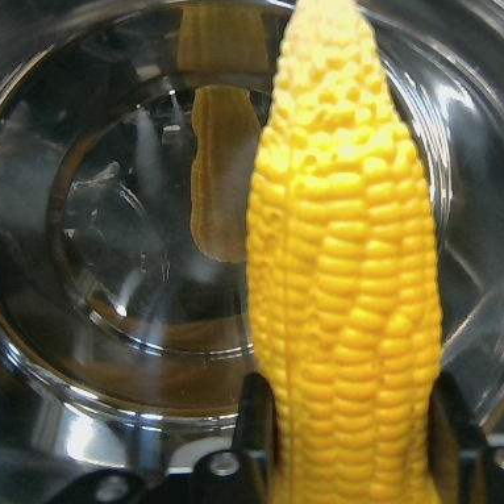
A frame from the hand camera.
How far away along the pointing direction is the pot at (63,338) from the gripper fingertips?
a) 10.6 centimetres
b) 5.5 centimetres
a) 10.6 centimetres
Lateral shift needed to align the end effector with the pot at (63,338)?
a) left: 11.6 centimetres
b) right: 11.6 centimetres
a) left: 11.6 centimetres
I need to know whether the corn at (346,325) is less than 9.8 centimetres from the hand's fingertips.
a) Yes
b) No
a) Yes
